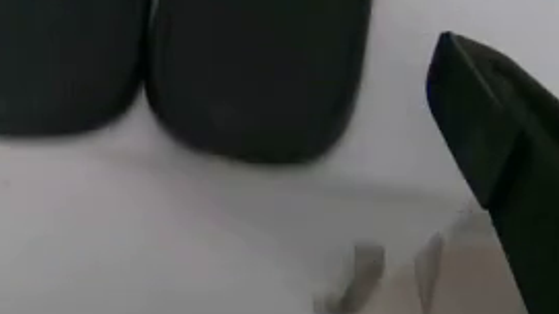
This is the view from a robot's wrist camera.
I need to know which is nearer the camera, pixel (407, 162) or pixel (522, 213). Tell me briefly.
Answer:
Between pixel (407, 162) and pixel (522, 213), the one closer to the camera is pixel (522, 213).
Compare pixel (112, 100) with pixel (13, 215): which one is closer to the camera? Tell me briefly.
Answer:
Weighing pixel (112, 100) against pixel (13, 215) for camera distance, the nearer is pixel (112, 100).
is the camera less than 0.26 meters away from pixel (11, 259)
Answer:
No.
